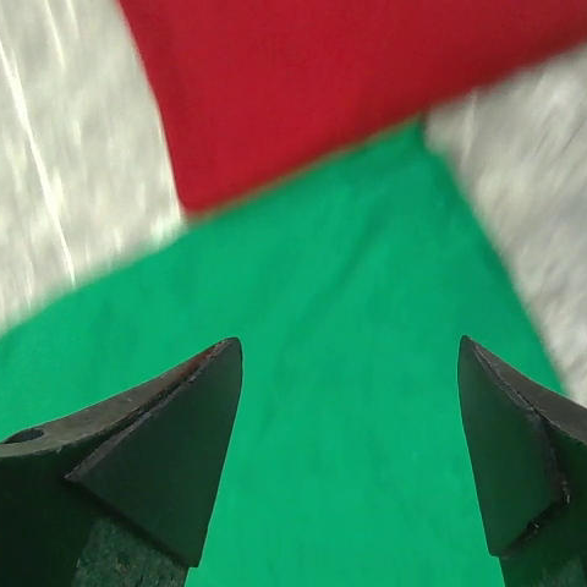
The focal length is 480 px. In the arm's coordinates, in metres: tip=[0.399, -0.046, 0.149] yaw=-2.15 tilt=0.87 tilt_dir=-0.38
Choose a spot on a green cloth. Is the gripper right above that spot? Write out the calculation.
Green cloth: at (350, 278)
Spot straight below the gripper: (409, 315)
Error right in the picture ≈ -0.036 m
Error up in the picture ≈ 0.022 m
Picture right, in the arm's axes = (cos(yaw), sin(yaw)) = (cos(-2.15), sin(-2.15)) = (-0.547, -0.837)
Picture up, in the arm's axes = (-sin(yaw), cos(yaw)) = (0.837, -0.547)
Move = error right · picture right + error up · picture up = -0.036 · (-0.547, -0.837) + 0.022 · (0.837, -0.547) = (0.038, 0.018) m
Goal = tip + move = (0.399, -0.046) + (0.038, 0.018) = (0.437, -0.028) m
Distance to move = √(0.038² + 0.018²) = 0.042 m
Lined up (within 0.02 m)? 0.042 ≥ 0.02, so no
